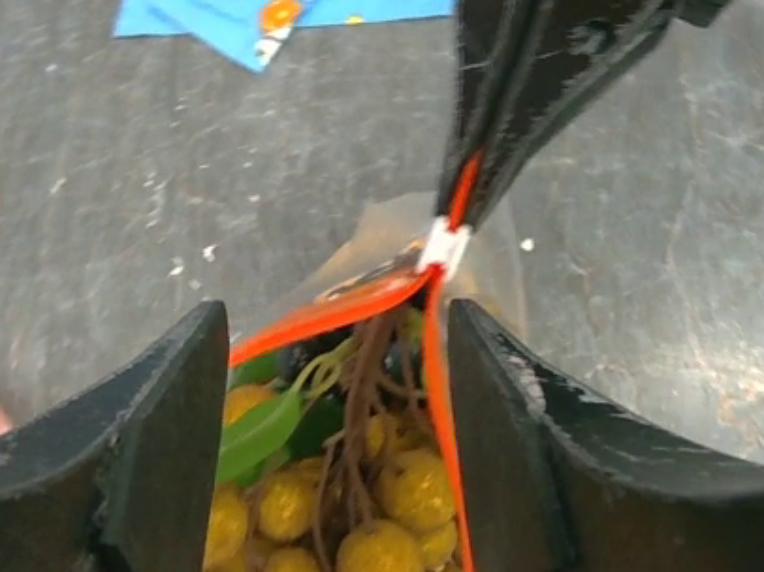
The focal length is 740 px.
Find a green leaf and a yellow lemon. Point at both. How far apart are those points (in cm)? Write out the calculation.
Green leaf: at (262, 433), depth ≈ 21.4 cm
Yellow lemon: at (379, 561), depth ≈ 22.1 cm
Gap across the image ≈ 5.4 cm
Depth gap = 22.1 − 21.4 = 0.7 cm
Total distance = √(gap across the image² + depth gap²) = √(5.4² + 0.7²) = 5.4 cm
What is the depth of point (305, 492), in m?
0.233
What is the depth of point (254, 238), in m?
0.476
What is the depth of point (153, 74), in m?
0.551
